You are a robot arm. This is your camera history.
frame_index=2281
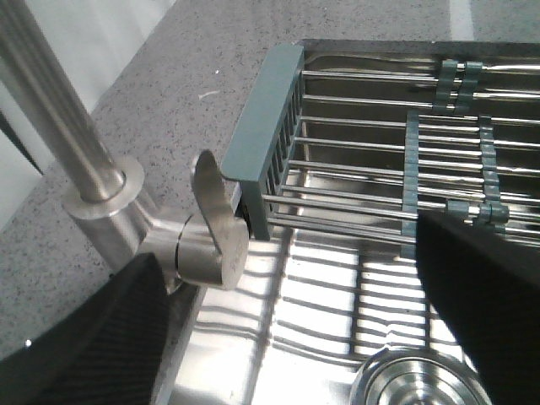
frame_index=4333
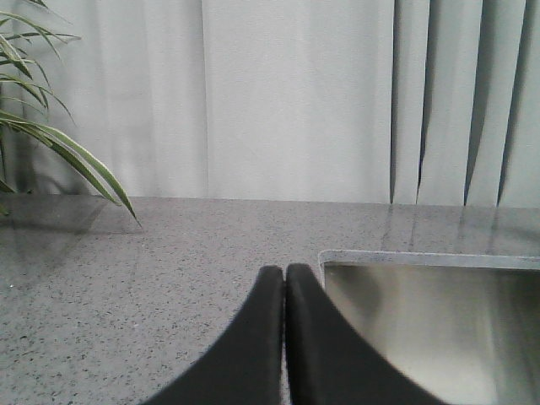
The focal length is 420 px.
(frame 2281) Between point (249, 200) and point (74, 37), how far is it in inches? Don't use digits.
Ten inches.
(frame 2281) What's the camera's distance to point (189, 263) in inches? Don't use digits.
Eight inches.
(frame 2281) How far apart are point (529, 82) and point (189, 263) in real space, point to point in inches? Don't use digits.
Fourteen inches.
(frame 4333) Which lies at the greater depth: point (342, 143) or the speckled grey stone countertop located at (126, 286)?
Point (342, 143).
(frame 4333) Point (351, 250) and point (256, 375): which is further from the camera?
Point (351, 250).
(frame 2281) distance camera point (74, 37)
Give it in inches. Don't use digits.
Sixteen inches.
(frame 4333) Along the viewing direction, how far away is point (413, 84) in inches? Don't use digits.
Twenty-three inches.
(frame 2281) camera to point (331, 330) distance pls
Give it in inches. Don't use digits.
Fifteen inches.
